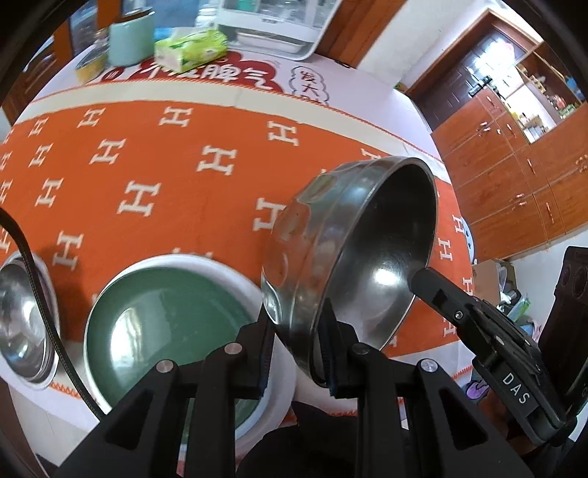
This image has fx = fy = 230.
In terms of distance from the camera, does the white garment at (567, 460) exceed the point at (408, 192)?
no white garment in this image
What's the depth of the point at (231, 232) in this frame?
25.0 cm
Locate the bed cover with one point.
not in this picture
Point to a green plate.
(165, 313)
